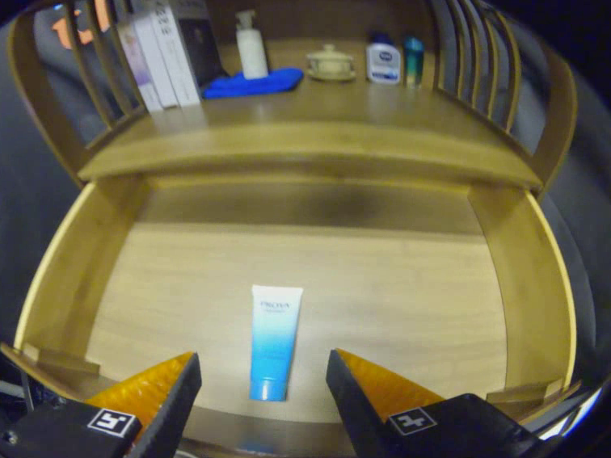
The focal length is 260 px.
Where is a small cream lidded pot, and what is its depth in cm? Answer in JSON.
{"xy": [331, 64], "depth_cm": 30.0}
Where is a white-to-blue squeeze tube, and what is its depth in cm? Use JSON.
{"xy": [273, 341], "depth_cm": 21.6}
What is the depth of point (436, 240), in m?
0.26
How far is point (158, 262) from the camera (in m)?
0.30
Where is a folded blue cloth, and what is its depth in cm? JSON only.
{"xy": [257, 82], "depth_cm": 32.0}
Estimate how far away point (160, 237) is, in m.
0.32
